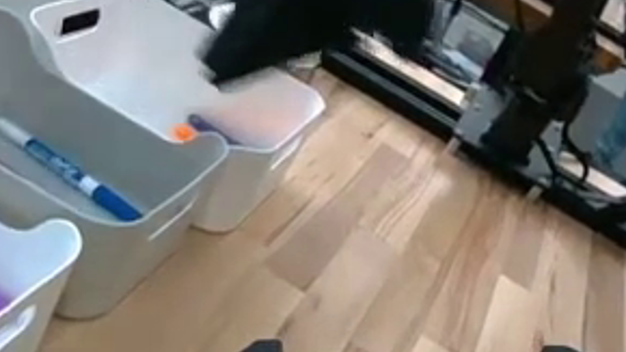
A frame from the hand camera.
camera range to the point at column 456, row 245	0.64 m.
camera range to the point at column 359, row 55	0.88 m.
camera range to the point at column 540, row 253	0.69 m.
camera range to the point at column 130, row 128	0.49 m.
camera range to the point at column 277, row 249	0.53 m.
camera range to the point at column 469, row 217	0.70 m.
